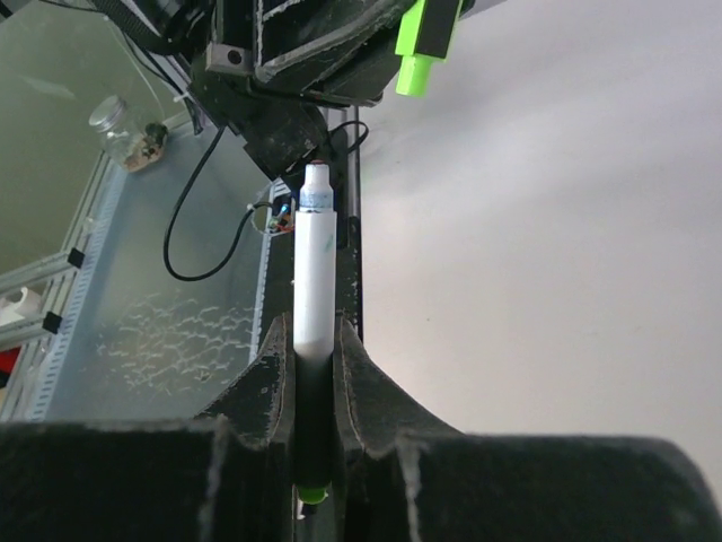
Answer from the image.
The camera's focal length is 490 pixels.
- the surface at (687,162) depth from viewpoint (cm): 44
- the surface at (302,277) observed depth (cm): 11
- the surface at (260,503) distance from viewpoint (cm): 5
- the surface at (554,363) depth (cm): 40
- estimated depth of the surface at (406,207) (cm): 55
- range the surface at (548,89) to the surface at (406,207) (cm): 20
